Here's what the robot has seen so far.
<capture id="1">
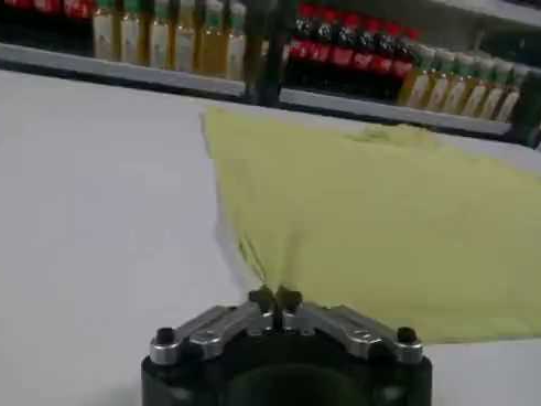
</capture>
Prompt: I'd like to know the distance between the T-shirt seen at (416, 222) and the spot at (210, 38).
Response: 35.1 inches

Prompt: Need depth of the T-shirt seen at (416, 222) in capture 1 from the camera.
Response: 14.7 inches

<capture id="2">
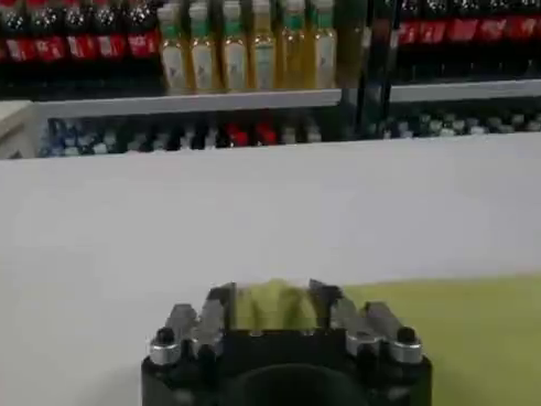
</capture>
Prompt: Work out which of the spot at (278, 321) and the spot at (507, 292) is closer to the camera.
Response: the spot at (278, 321)

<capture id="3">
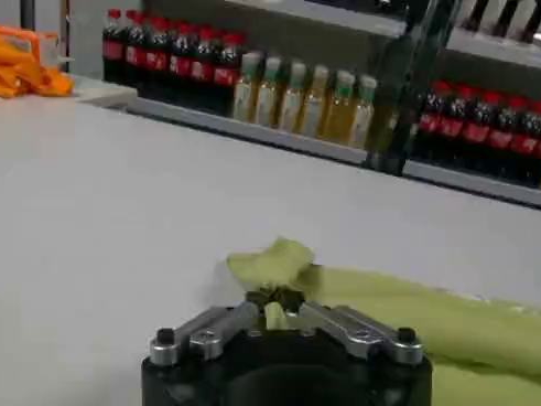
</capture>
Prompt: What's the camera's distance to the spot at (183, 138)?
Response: 21.9 inches

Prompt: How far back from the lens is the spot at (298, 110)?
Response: 43.9 inches

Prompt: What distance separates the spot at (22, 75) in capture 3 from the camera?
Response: 24.0 inches

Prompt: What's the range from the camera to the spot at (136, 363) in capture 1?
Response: 6.7 inches

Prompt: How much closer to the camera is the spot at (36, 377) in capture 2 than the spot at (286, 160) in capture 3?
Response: 15.5 inches

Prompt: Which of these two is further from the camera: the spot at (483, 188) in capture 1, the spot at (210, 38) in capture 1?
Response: the spot at (210, 38) in capture 1

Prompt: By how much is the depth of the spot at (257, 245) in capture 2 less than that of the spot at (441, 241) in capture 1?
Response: 2.9 inches

